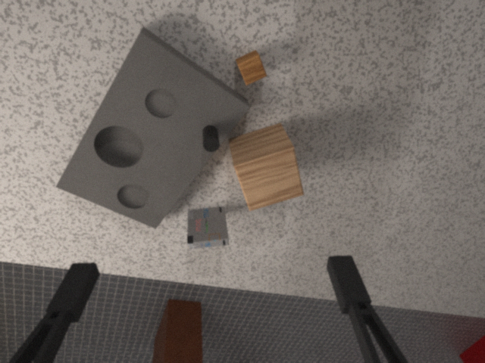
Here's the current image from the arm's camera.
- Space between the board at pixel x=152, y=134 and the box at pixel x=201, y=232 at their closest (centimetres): 2.3 cm
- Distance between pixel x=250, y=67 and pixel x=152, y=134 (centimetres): 10.2 cm
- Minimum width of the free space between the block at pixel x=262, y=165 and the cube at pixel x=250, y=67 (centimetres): 5.1 cm
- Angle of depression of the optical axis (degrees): 55°
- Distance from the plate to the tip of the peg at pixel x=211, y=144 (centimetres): 2.4 cm
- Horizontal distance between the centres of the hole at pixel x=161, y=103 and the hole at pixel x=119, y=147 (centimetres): 5.7 cm
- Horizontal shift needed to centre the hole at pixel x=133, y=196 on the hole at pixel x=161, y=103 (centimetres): 10.2 cm
